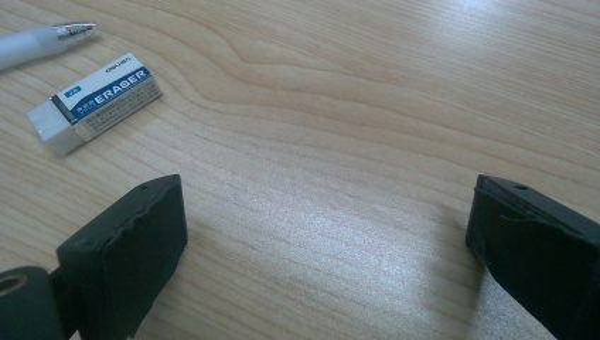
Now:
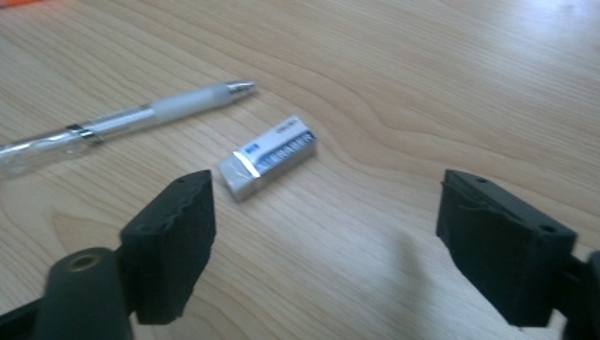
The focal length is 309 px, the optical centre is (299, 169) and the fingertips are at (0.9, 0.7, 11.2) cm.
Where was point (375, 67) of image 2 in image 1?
[238, 3]
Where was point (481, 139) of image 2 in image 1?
[345, 65]
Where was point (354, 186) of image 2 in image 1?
[202, 125]
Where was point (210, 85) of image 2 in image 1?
[30, 28]
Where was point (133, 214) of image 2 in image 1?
out of view
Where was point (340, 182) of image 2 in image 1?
[186, 122]
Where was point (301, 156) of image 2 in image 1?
[139, 98]
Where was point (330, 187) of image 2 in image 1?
[174, 129]
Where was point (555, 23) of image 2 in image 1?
out of view
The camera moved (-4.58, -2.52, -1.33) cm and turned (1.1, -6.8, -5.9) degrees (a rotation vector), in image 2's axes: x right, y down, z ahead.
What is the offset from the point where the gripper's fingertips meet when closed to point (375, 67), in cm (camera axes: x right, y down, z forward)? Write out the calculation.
In image 1: (238, 3)
Lens distortion: small
Without the rotation = (238, 3) rotated by (-1.1, 6.8, 5.9) degrees = (292, 9)
Disparity in x = 292 - 375 = -83 px
Pixels from centre = 292 - 299 = -7 px
Depth = (focal length · move right - pixels from centre · move ahead) / disparity = (309 · (-4.58) - (-7) · (-1.33)) / (-83) = (-1415.22 - 9.31) / (-83) = -1424.53 / (-83) = 17.2 cm
Right of the camera = (x - centre x) · depth / focal length = (375 - 299) · 17.2 / 309 = 4.2 cm
Down from the camera = (y - centre y) · depth / focal length = (67 - 169) · 17.2 / 309 = -5.7 cm
Offset = (right, down, depth) - fingertips = (4.2, -5.7, 17.2) - (0.9, 0.7, 11.2) = (3.3, -6.4, 6.0) cm
Is that point where the fingertips would close? no
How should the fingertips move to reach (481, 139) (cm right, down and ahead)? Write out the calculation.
In image 1: (345, 65)
Lens distortion: small
Without the rotation = (345, 65) rotated by (-1.1, 6.8, 5.9) degrees = (393, 76)
Disparity in x = 393 - 481 = -88 px
Pixels from centre = 393 - 299 = 94 px
Depth = (focal length · move right - pixels from centre · move ahead) / disparity = (309 · (-4.58) - 94 · (-1.33)) / (-88) = (-1415.22 - (-125.02)) / (-88) = -1290.2 / (-88) = 14.7 cm
Right of the camera = (x - centre x) · depth / focal length = (481 - 299) · 14.7 / 309 = 8.7 cm
Down from the camera = (y - centre y) · depth / focal length = (139 - 169) · 14.7 / 309 = -1.4 cm
Offset = (right, down, depth) - fingertips = (8.7, -1.4, 14.7) - (0.9, 0.7, 11.2) = (7.8, -2.1, 3.5) cm
Is that point where the fingertips would close? no
